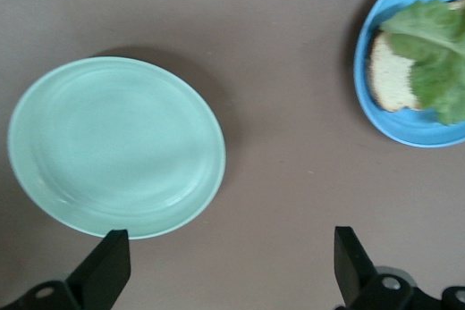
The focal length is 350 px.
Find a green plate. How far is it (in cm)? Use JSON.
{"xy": [114, 145], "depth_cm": 35.1}
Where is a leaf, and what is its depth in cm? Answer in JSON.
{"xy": [461, 54], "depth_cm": 31.9}
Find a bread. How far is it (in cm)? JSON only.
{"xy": [391, 74], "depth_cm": 34.4}
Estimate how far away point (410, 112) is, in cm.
37.5
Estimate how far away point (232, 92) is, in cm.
35.1
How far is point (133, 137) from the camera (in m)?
0.350
